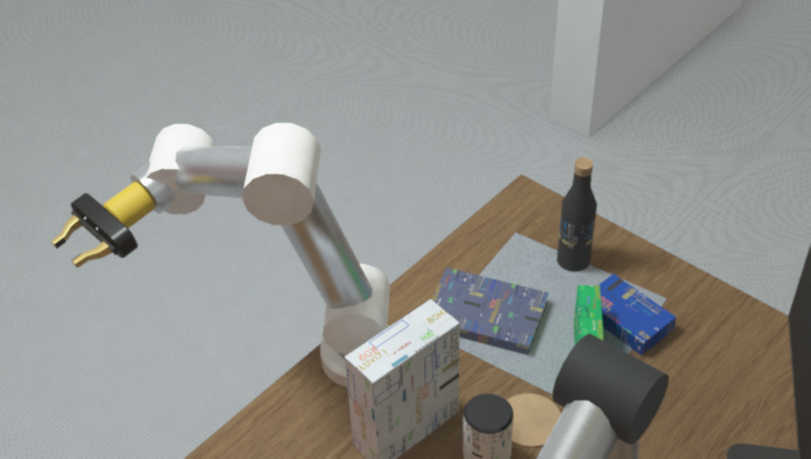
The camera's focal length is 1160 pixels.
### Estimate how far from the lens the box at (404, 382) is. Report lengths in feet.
5.5

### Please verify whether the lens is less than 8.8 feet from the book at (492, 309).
yes

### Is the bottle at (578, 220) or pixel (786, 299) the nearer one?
bottle at (578, 220)

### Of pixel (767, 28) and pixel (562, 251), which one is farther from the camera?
pixel (767, 28)

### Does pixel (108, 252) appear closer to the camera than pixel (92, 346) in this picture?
yes

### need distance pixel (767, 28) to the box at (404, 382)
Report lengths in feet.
8.2

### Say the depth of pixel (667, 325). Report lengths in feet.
6.4

